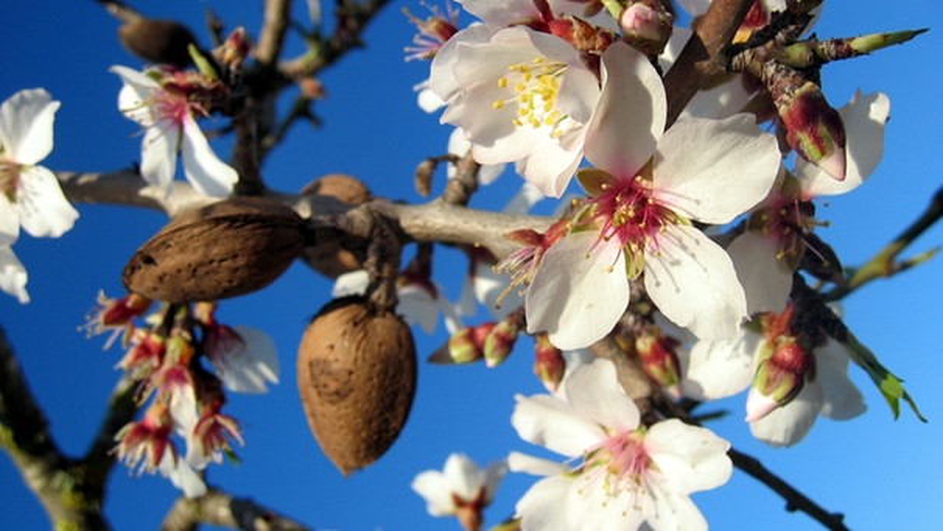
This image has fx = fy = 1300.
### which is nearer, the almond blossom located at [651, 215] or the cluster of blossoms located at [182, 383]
almond blossom

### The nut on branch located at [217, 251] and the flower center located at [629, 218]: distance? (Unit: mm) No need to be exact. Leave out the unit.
86

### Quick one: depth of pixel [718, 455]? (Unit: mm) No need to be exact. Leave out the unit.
233

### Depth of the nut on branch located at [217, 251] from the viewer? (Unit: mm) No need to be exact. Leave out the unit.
252

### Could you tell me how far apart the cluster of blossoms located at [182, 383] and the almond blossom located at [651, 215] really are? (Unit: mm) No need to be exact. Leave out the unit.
137

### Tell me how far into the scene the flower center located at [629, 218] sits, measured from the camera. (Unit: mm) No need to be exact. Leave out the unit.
209

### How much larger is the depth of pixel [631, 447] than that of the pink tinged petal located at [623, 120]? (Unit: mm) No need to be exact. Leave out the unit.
60

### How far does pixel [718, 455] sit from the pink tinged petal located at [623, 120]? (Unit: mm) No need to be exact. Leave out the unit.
73

